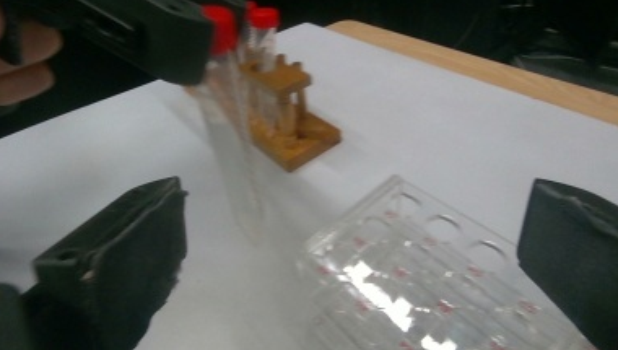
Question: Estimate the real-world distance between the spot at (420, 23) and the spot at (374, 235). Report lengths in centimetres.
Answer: Around 159.0 cm, point to point.

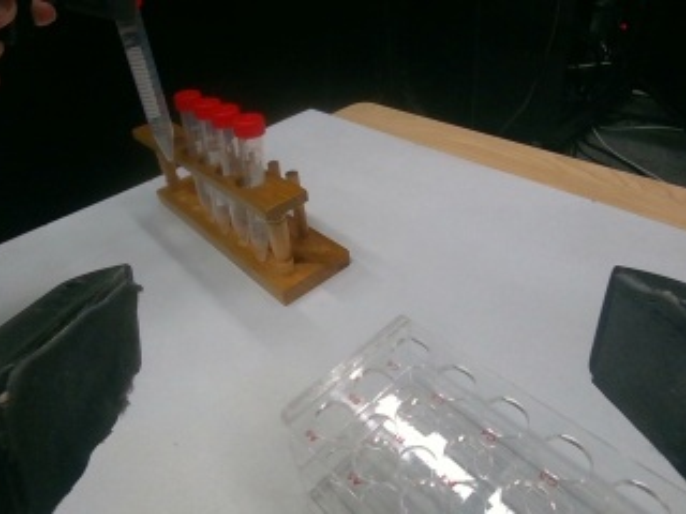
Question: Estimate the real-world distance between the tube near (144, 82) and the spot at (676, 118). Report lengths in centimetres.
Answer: Around 178.4 cm, point to point.

